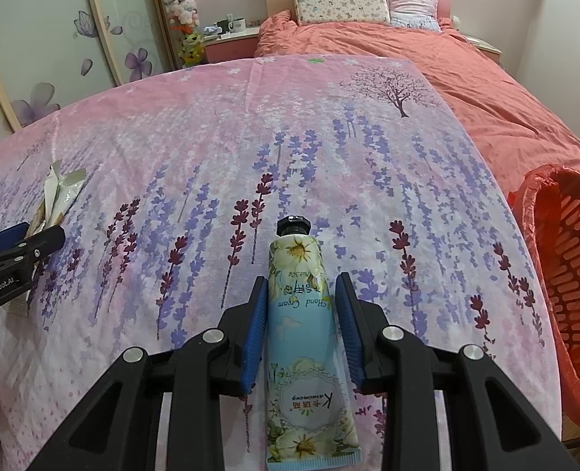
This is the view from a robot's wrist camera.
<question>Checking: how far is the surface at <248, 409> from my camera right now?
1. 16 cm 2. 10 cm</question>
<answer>2. 10 cm</answer>
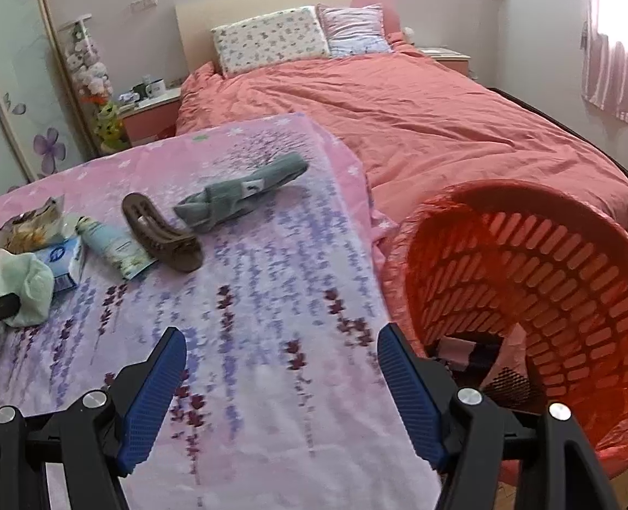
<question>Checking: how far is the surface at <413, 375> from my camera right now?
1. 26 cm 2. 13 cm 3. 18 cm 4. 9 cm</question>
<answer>4. 9 cm</answer>
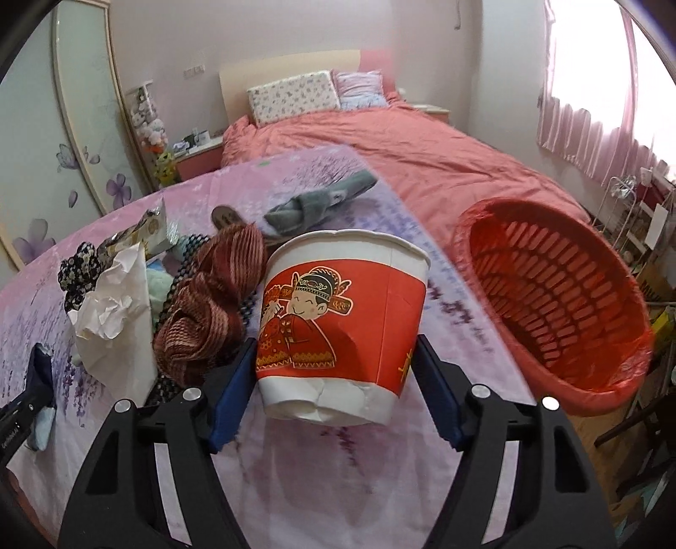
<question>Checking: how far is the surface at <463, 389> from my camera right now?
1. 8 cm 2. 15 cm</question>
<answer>1. 8 cm</answer>
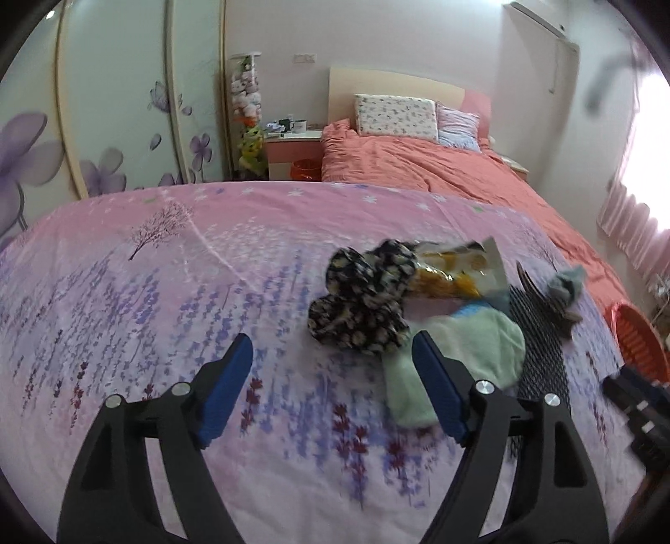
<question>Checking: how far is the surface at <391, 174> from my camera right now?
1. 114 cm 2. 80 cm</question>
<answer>1. 114 cm</answer>
